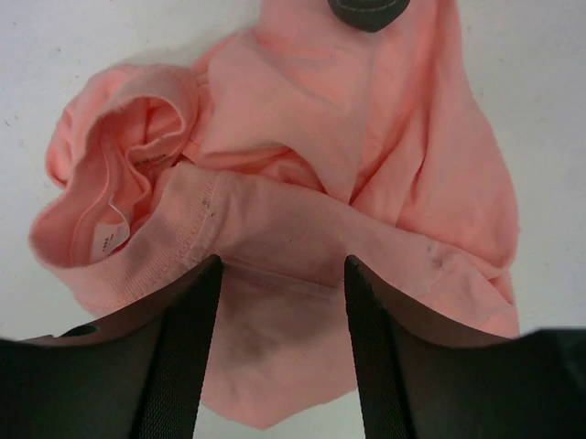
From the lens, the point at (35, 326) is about 0.269 meters away.
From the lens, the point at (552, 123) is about 0.216 meters away.
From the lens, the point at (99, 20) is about 0.211 meters away.
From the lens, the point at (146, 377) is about 0.076 meters away.
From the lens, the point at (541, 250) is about 0.237 meters away.
